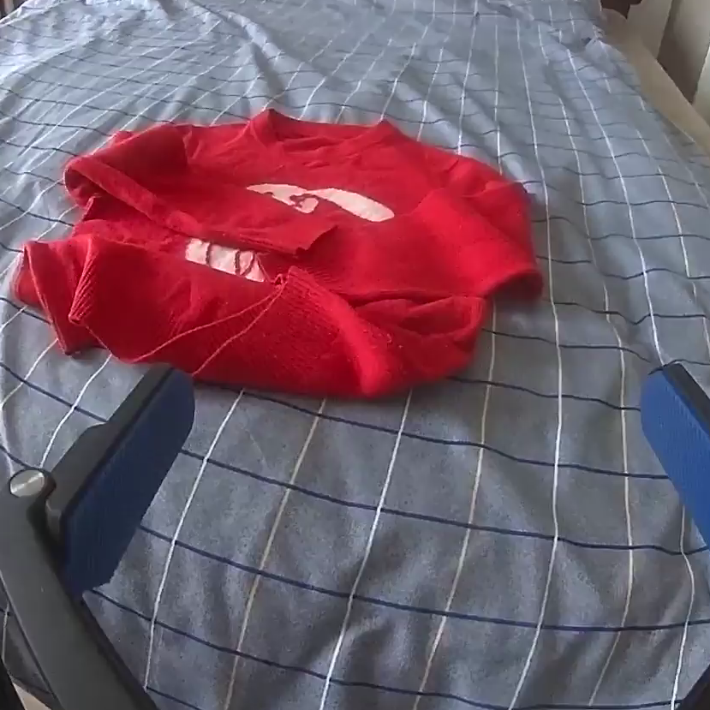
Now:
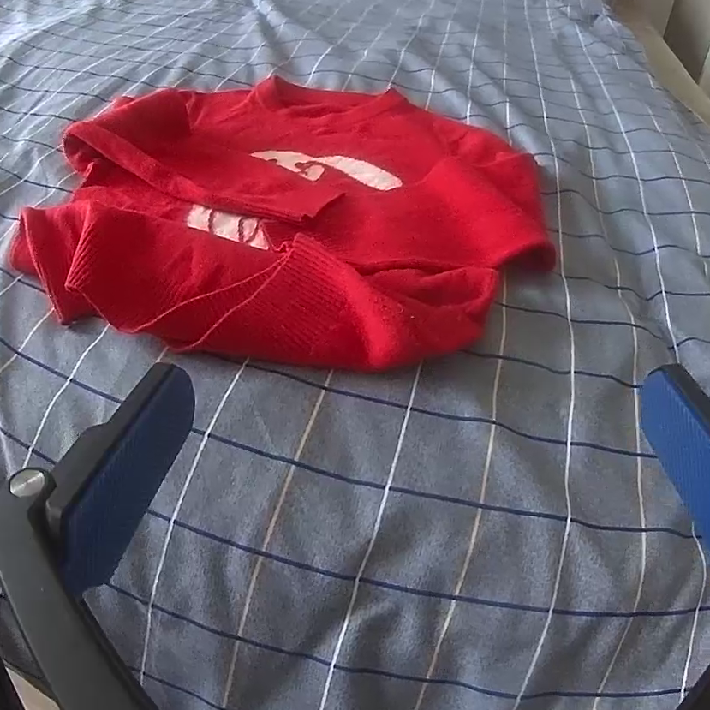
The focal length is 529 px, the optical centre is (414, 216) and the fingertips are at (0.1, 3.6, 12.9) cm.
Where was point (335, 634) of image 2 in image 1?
[330, 648]
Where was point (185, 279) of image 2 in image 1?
[183, 311]
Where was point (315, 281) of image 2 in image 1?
[308, 312]
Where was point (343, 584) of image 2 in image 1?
[338, 601]
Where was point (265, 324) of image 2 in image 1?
[259, 353]
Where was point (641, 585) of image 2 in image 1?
[629, 600]
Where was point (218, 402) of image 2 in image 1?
[216, 428]
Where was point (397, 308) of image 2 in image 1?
[386, 338]
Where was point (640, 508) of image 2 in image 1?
[627, 526]
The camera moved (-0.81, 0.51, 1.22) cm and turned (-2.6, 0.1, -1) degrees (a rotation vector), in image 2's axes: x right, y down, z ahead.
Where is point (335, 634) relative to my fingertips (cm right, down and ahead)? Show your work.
Match in image 1: (330, 648)
Lens distortion: too large to triangulate
Estimated depth ≈ 19.1 cm
Right of the camera ≈ -3.8 cm
Down from the camera ≈ 19.9 cm
Offset = (right, down, depth) - fingertips = (-3.8, 19.9, 19.1) - (0.1, 3.6, 12.9) = (-3.9, 16.3, 6.2) cm
Is that point where the fingertips would close? no
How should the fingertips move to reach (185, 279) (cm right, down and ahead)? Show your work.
Match in image 1: (183, 311)
Lens distortion: too large to triangulate
Estimated depth ≈ 31.1 cm
Right of the camera ≈ -14.5 cm
Down from the camera ≈ 4.0 cm
Offset = (right, down, depth) - fingertips = (-14.5, 4.0, 31.1) - (0.1, 3.6, 12.9) = (-14.6, 0.4, 18.2) cm
Is that point where the fingertips would close? no
